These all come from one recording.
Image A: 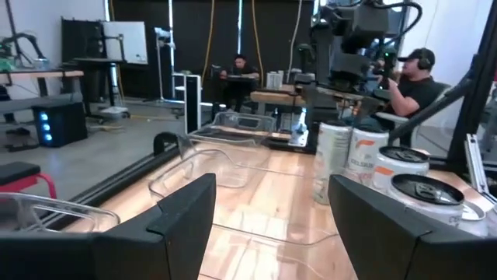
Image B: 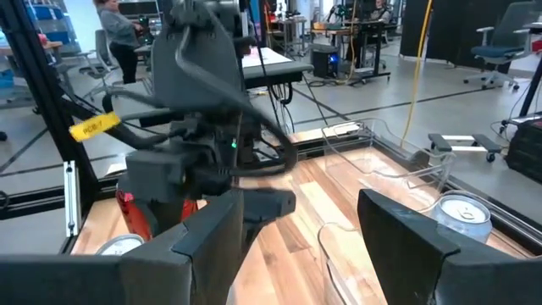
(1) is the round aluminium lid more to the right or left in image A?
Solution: right
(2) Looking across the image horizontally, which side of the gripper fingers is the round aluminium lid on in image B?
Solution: left
